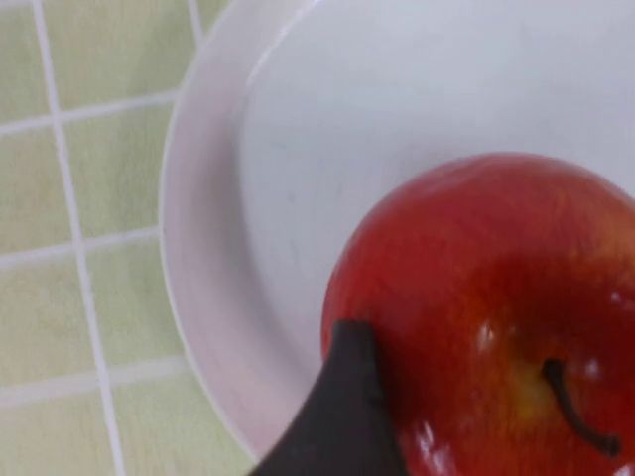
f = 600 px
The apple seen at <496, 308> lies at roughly 0.104 meters from the camera.
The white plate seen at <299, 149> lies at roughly 0.208 meters from the camera.
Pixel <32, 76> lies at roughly 0.222 meters from the camera.
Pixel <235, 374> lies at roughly 0.194 meters from the camera.
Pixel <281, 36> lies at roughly 0.209 meters from the camera.
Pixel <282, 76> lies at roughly 0.209 meters from the camera.
